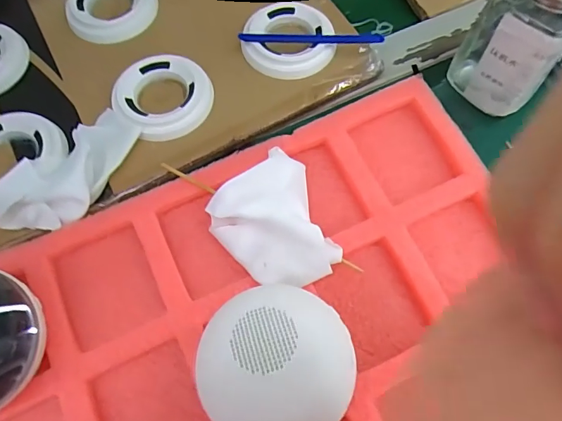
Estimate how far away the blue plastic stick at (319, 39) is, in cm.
33.4
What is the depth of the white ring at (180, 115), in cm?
31.9
